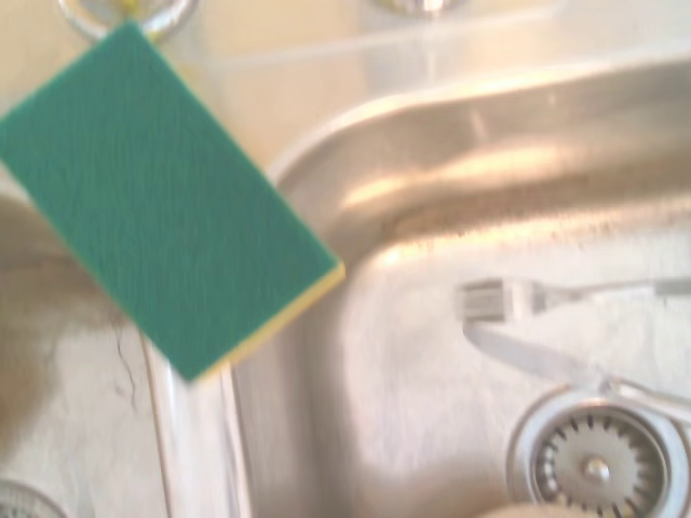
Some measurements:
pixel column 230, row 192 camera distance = 0.214 meters
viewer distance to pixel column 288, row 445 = 0.379 meters
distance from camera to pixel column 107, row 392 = 0.413 meters
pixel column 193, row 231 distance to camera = 0.213 meters
